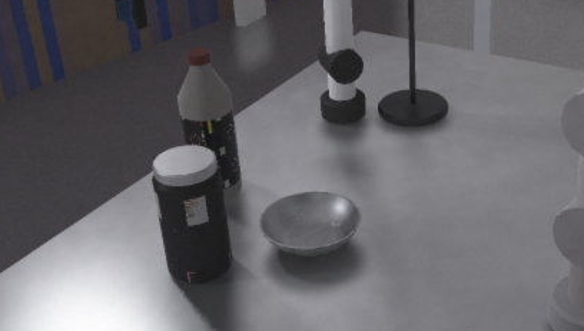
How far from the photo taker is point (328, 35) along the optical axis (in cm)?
135.4

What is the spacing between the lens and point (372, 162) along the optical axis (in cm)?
129.8

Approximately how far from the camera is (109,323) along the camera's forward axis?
1.040 m

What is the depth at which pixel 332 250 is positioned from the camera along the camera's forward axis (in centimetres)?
109.6

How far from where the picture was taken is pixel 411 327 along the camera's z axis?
0.986 m

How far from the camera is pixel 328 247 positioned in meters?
1.079

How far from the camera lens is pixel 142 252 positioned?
3.784 feet
